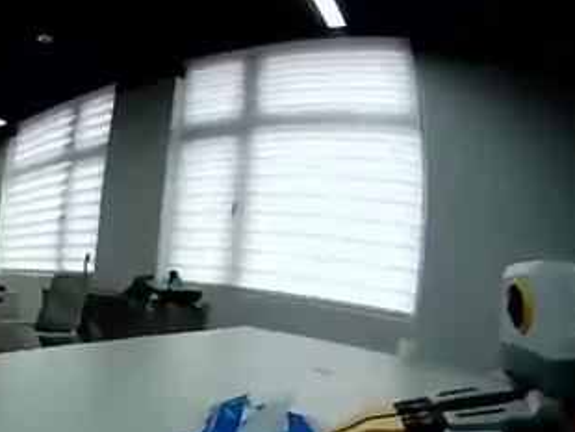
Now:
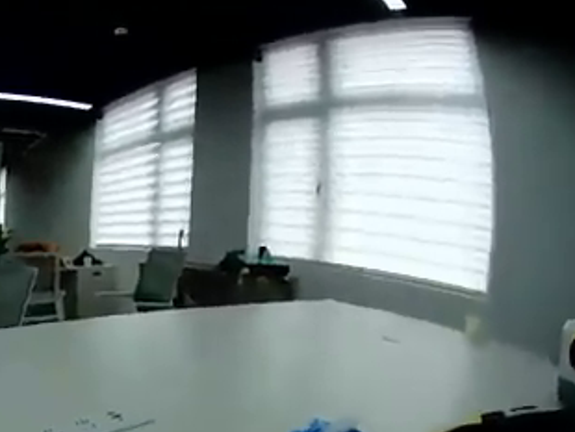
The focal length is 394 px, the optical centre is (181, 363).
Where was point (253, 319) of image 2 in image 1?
[163, 352]
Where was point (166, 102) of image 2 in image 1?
[81, 119]
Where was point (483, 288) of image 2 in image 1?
[410, 310]
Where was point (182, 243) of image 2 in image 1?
[88, 268]
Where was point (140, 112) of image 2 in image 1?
[54, 129]
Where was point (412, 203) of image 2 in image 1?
[336, 224]
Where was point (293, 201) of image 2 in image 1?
[208, 223]
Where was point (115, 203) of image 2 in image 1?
[22, 225]
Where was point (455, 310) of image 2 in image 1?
[382, 334]
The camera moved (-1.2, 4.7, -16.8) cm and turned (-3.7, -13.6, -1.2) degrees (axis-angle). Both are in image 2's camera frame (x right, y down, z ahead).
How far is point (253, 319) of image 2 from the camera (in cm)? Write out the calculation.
In image 1: (163, 352)
Lens distortion: small
Without the rotation = (163, 352) rotated by (3.7, 13.6, 1.2) degrees = (258, 327)
Shift in y = 327 − 319 = 8 px, too small to triangulate
Depth ≈ 121.2 cm
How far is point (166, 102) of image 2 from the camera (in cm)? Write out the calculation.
In image 1: (81, 119)
Lens distortion: too large to triangulate
Depth ≈ 342.6 cm
